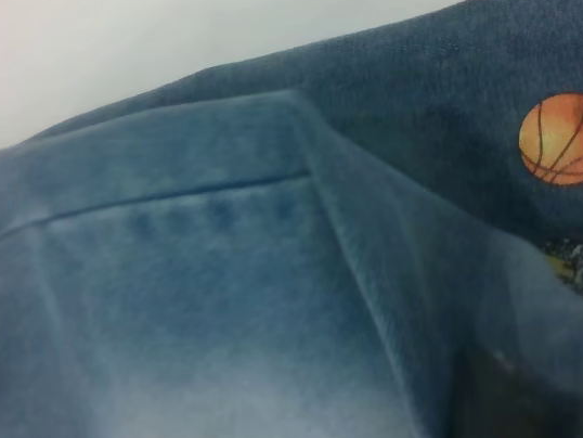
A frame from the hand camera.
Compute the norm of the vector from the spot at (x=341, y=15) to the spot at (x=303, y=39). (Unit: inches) 0.8 in.
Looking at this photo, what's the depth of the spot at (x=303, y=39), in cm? 28.3 cm.
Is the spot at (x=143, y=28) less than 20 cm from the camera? No.
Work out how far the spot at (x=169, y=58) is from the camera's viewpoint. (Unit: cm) 33.0 cm.
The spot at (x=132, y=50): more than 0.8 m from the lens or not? No.
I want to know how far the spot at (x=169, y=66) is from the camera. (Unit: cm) 33.0 cm.
